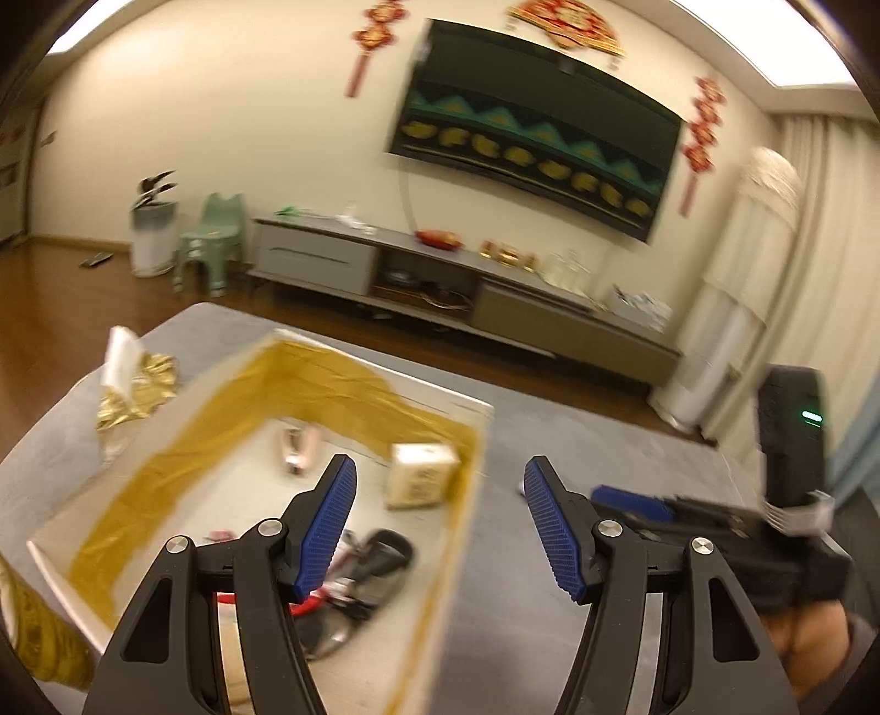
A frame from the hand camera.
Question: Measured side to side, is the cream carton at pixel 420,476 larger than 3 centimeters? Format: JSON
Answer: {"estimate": true}

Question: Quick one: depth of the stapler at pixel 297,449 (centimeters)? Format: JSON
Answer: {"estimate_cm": 31.0}

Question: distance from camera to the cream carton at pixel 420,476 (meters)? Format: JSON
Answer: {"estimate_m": 0.282}

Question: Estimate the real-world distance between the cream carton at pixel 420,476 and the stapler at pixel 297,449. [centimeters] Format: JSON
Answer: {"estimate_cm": 12.9}

